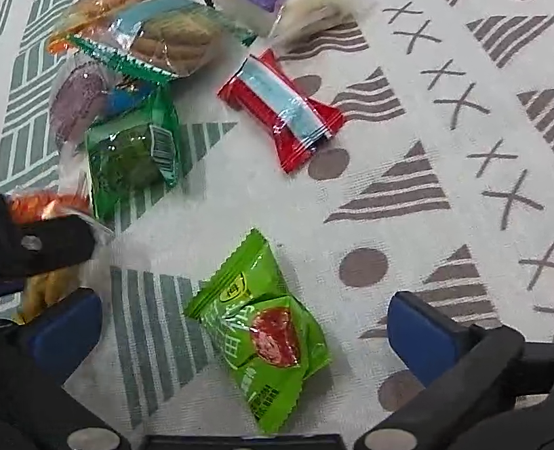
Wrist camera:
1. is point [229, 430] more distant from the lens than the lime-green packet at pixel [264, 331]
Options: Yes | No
Yes
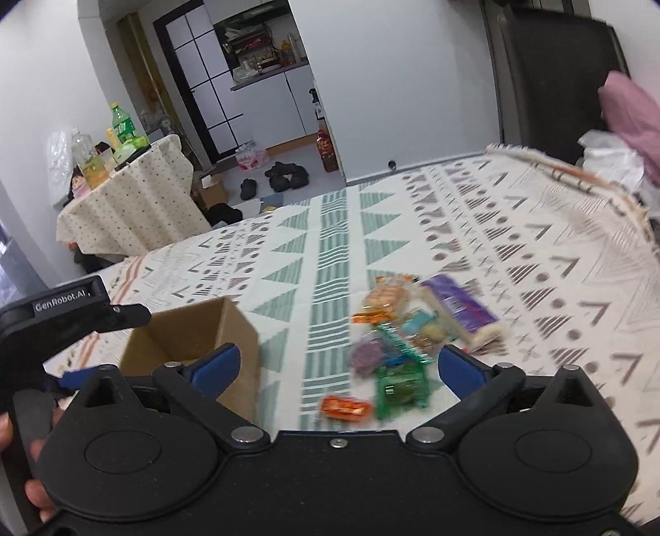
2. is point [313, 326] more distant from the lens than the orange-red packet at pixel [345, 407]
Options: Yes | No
Yes
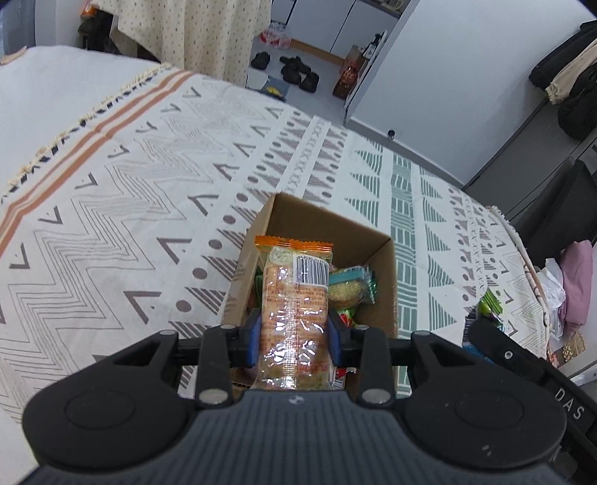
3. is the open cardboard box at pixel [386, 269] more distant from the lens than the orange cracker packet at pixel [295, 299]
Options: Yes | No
Yes
